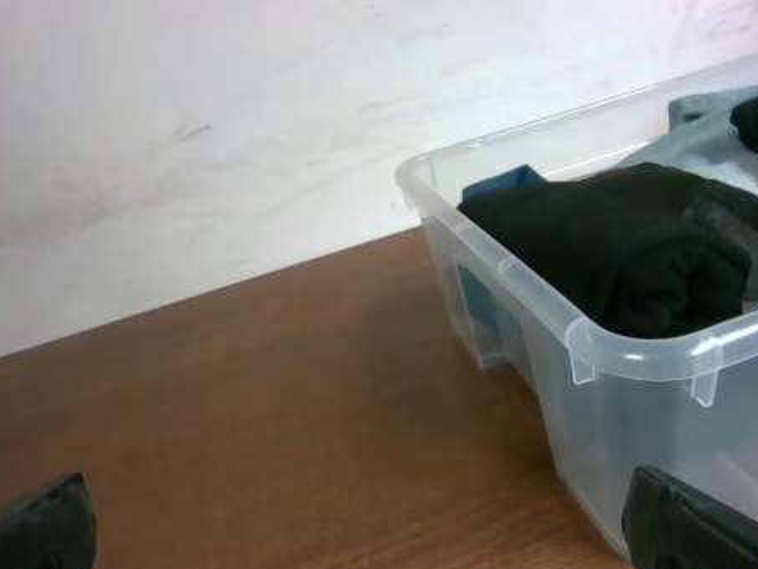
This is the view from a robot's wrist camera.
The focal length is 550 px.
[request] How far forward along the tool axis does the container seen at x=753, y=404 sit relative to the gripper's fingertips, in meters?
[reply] 0.091 m
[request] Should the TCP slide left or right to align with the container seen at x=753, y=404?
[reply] right
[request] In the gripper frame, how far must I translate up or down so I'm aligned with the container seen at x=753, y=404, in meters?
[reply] down by 0.047 m
